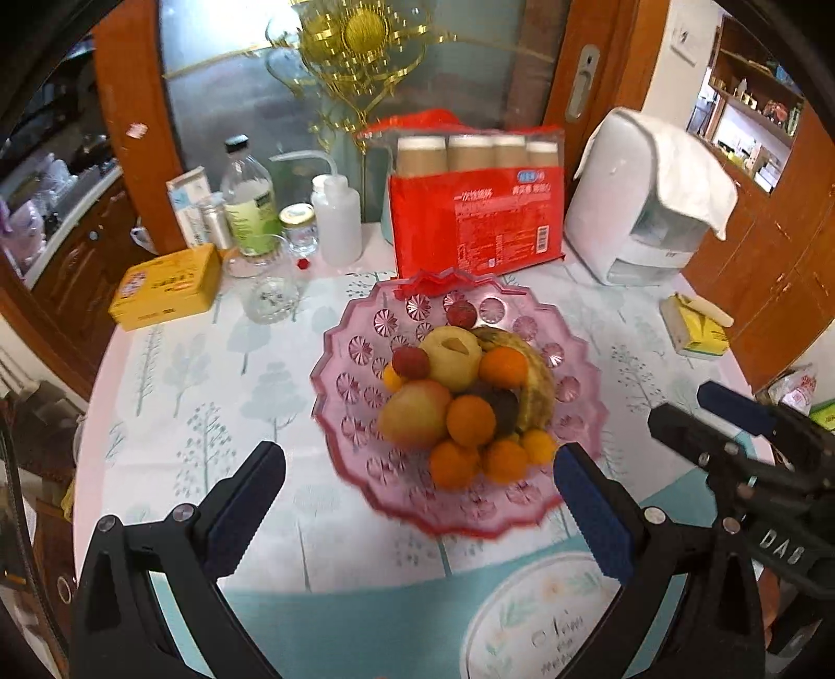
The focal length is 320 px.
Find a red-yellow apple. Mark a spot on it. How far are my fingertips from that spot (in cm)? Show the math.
Where the fingertips would meet: at (415, 438), depth ≈ 13.1 cm
Red-yellow apple: at (413, 413), depth ≈ 25.3 cm
Forward = object depth − fingertip depth = 25.3 − 13.1 = 12.2 cm
Right of the fingertips ≈ -0.2 cm
Down from the fingertips ≈ 1.2 cm
Straight-line distance = √(forward² + right² + down²) = √(12.2² + (-0.2)² + 1.2²) = 12.3 cm
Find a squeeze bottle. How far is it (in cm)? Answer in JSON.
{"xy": [337, 220], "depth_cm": 38.8}
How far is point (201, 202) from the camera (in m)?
0.368
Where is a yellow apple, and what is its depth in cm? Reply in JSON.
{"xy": [452, 355], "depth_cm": 30.0}
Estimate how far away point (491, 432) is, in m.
0.245
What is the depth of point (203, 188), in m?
0.376
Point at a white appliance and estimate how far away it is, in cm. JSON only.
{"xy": [642, 209], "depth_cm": 33.4}
